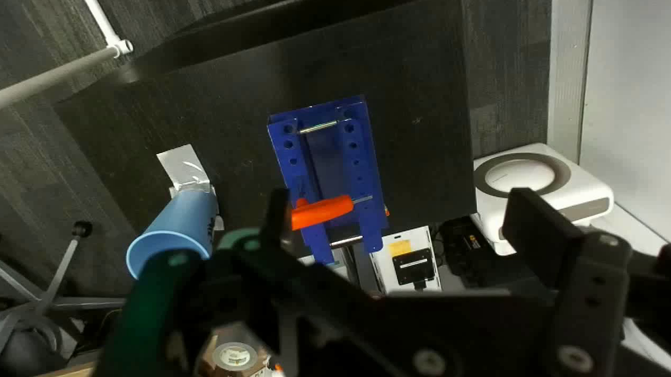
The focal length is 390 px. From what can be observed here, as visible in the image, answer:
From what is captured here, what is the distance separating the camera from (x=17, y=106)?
138.6 centimetres

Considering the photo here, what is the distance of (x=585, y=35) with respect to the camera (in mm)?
1337

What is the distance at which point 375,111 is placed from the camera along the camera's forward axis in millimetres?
499

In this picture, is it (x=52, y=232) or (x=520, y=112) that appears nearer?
(x=520, y=112)

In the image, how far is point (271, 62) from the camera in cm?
46.4

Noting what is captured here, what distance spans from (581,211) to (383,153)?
1.013 m

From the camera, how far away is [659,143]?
1.155 metres

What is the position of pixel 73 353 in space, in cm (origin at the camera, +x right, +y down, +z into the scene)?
(-116.4, 73.5, 174.0)

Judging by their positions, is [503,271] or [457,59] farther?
[503,271]

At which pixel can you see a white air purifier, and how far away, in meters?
(520, 178), 1.343 meters

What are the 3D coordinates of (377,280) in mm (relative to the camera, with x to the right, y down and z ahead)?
(154, 336, 1419)

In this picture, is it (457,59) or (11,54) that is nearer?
(457,59)

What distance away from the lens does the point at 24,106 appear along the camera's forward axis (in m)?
1.387

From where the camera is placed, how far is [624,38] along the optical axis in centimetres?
117.7

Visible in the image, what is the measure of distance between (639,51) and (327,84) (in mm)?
1152

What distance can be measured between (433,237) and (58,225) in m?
1.587

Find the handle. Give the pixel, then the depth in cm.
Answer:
[323, 211], 36.8 cm

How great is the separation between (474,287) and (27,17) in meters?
1.747

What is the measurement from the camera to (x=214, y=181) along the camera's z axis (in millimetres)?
536
